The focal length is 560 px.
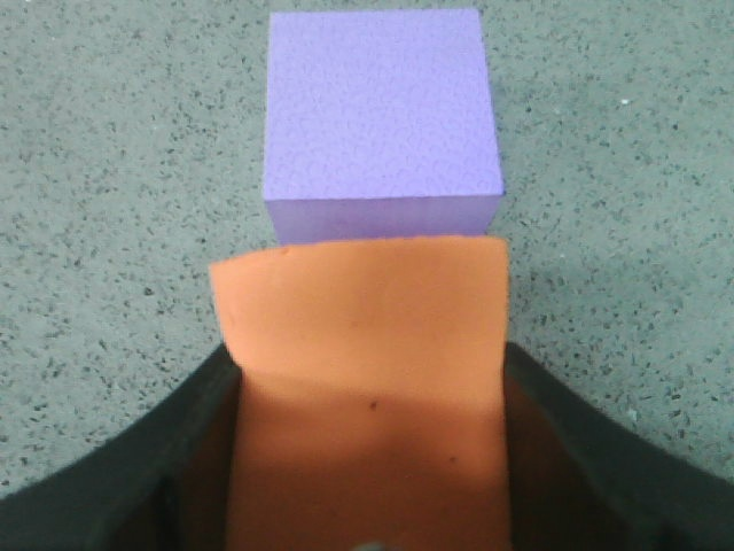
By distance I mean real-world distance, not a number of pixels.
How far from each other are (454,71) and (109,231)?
0.132 m

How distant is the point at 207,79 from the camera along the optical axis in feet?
0.747

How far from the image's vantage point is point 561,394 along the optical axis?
0.094 metres

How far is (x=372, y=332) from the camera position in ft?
0.339

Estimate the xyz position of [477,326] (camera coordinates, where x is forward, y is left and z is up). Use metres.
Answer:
(0.106, -0.021, -0.014)

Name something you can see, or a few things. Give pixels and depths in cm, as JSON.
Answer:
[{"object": "purple cube", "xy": [381, 121], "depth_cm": 14.7}]

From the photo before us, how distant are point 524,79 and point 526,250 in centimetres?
7.4

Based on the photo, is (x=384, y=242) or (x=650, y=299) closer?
(x=384, y=242)

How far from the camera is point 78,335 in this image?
187mm

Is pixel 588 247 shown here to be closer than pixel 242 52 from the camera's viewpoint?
Yes

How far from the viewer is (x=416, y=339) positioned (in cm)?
10.4

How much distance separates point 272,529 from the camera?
10.0 cm

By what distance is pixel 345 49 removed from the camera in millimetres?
157

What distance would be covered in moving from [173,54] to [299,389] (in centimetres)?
18.0

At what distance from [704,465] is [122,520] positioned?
17.1 centimetres

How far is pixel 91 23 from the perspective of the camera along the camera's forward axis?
0.239 meters

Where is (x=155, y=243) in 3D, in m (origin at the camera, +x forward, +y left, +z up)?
(0.199, 0.075, 0.002)

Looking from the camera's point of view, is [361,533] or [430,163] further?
[430,163]
